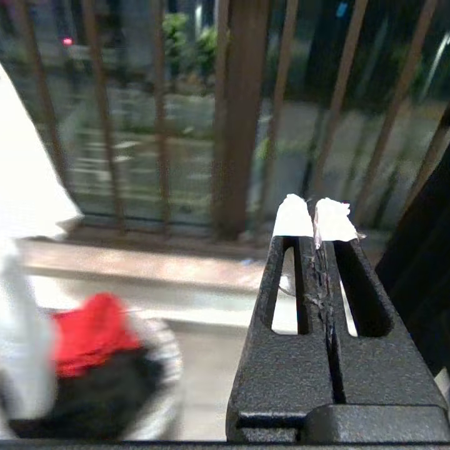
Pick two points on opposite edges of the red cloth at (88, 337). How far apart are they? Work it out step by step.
Physical span ≈ 12.5 cm
Opposite edges: (75, 310), (101, 364)
Apparent span = sqrt((101 - 75)^2 + (364 - 310)^2) = 60 px
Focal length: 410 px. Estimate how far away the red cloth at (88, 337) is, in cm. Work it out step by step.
Distance = focal length * physical span / apparent span = 410 * 12.5 / 60 = 85.4 cm
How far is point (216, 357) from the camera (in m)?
1.166
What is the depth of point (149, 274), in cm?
104.7
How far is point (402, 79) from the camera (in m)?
0.825
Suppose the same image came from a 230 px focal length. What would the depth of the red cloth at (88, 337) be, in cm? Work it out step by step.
Distance = focal length * physical span / apparent span = 230 * 12.5 / 60 = 47.9 cm
